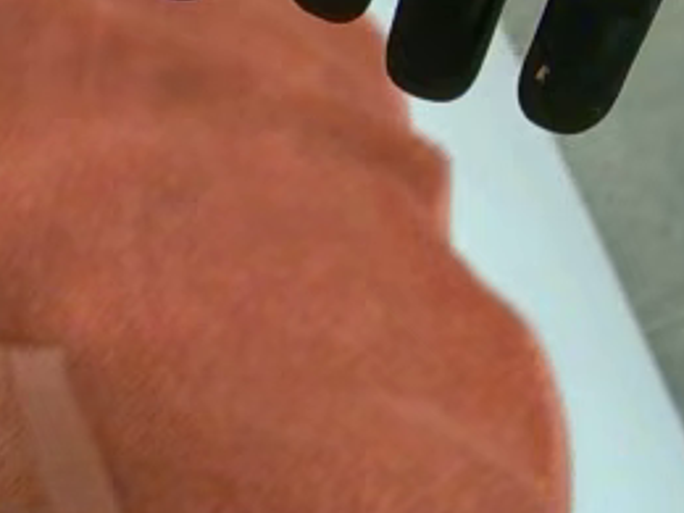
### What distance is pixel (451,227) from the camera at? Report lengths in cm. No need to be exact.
52 cm.

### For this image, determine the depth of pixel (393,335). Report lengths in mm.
Depth: 408 mm.

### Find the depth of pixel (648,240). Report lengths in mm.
The depth is 675 mm.

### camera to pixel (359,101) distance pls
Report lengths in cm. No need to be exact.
It's 48 cm away.

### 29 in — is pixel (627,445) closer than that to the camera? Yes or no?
Yes

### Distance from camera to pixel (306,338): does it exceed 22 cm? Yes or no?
Yes

